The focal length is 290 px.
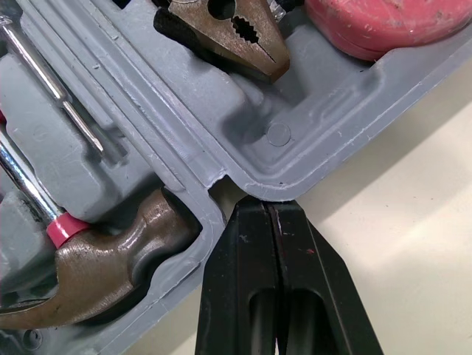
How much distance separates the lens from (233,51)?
0.282ft

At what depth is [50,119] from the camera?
0.098m

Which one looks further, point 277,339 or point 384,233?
point 384,233

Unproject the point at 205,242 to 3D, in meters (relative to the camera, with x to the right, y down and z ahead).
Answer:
(-0.009, 0.018, 0.085)

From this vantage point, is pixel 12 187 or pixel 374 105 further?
pixel 12 187

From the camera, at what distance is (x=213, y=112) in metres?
0.088

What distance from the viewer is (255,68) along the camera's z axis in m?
0.086

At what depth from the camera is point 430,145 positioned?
90 mm

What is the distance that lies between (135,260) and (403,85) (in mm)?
92

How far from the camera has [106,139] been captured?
3.77 inches

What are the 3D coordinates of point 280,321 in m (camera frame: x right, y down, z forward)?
(0.009, 0.030, 0.062)

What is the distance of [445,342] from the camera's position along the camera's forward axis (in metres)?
0.089

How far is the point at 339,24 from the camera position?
0.267 feet

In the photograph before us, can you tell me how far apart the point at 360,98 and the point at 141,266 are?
0.084 meters

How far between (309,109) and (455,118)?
0.146 ft

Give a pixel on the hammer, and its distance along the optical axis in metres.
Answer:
(103, 273), 0.090 metres

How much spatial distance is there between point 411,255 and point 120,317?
0.095 metres
